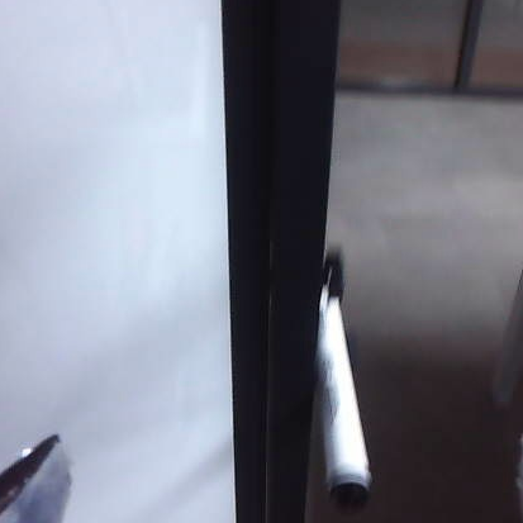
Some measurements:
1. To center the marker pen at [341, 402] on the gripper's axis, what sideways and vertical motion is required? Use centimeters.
0.4 centimeters to the right; 11.6 centimeters down
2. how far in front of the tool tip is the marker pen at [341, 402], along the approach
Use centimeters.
Roughly 10.8 centimeters
